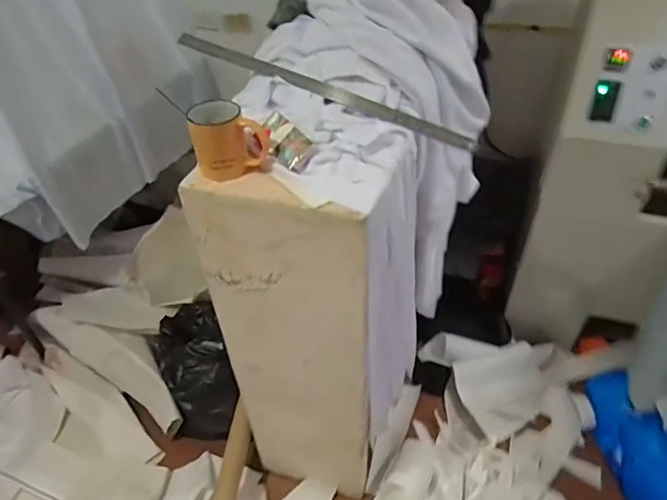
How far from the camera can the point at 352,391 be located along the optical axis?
971mm

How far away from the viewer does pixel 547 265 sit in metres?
1.49

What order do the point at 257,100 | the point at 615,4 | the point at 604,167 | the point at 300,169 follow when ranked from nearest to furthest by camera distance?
the point at 300,169
the point at 257,100
the point at 615,4
the point at 604,167

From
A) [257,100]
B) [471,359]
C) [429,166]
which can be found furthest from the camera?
[471,359]

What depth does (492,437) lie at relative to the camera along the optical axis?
145.0 cm

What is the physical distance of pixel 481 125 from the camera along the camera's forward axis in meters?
1.07

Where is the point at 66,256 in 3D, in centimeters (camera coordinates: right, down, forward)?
(-95.7, 2.1, 168.6)

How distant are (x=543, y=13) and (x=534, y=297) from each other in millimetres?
926

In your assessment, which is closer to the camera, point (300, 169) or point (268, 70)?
point (300, 169)

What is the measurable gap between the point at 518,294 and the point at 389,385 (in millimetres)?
759

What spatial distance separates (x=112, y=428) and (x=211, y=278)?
977 mm

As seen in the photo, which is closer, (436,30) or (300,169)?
(300,169)

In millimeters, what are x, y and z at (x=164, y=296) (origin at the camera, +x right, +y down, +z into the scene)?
(-655, 180, 1815)

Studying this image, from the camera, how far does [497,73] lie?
160.6 cm

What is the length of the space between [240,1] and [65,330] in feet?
4.75

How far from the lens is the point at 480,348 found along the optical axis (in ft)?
5.50

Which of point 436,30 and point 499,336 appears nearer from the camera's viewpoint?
point 436,30

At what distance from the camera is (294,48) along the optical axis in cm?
90.1

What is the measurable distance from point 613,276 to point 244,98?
123.2 cm

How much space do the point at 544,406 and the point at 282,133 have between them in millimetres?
1295

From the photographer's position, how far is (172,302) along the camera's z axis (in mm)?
1793

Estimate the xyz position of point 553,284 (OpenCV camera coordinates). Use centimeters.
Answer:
(72.4, 11.3, 154.3)

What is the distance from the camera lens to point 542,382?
157.5 centimetres
